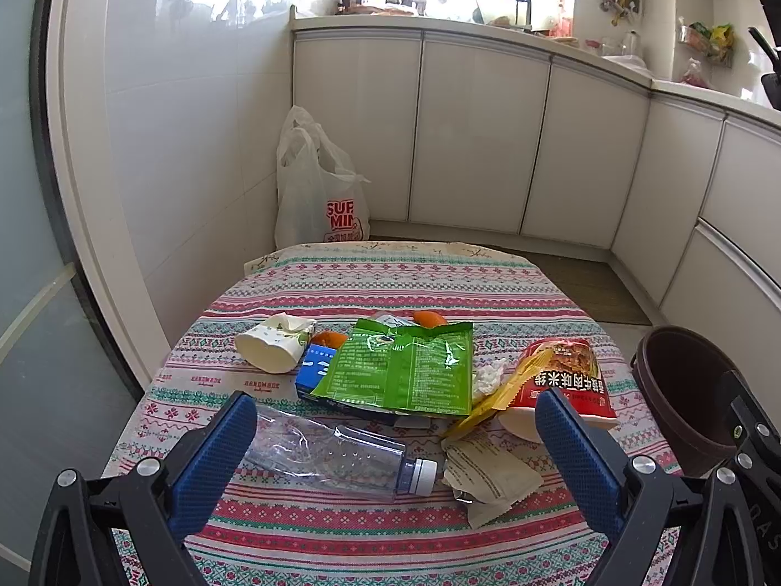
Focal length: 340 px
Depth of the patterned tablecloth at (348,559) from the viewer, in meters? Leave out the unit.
0.213

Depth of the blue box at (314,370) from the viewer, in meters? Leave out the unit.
0.325

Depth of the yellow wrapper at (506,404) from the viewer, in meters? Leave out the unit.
0.216

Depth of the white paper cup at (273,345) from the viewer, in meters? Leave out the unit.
0.344

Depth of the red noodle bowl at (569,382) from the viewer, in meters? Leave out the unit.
0.287

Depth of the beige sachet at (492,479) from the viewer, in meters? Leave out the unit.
0.258

